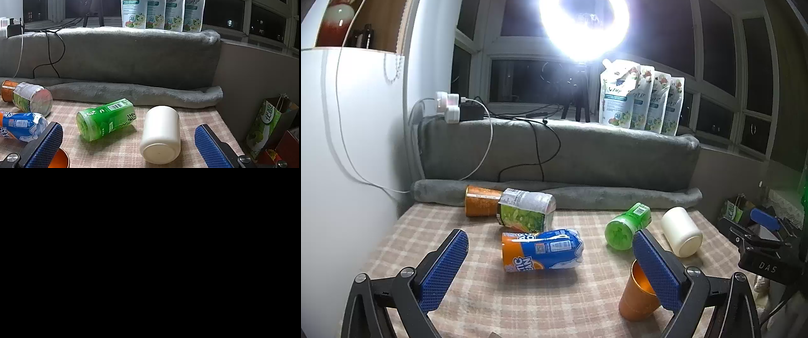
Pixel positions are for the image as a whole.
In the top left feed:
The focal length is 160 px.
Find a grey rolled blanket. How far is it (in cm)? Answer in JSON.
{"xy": [127, 92], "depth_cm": 43.1}
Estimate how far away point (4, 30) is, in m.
0.414
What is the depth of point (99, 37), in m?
0.424
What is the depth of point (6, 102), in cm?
40.9
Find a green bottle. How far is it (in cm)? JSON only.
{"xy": [106, 119], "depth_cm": 30.3}
